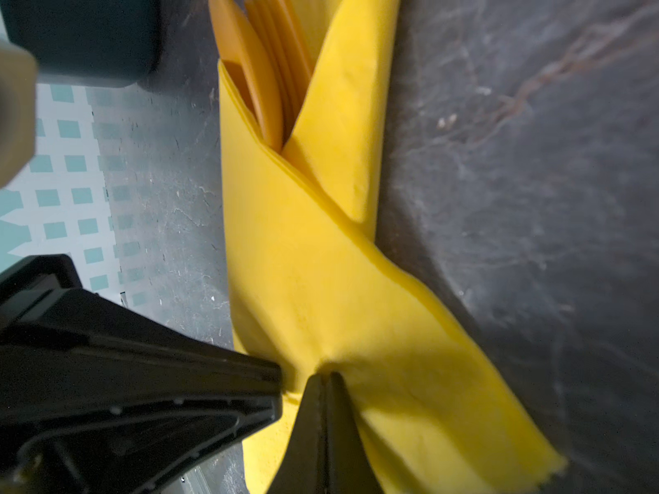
farther from camera (the point at column 107, row 79 vs the napkin at column 323, row 299)	The point at column 107, row 79.
viewer distance to the point at column 52, row 150	512 mm.
the point at column 318, row 438 distance from viewpoint	69 mm.
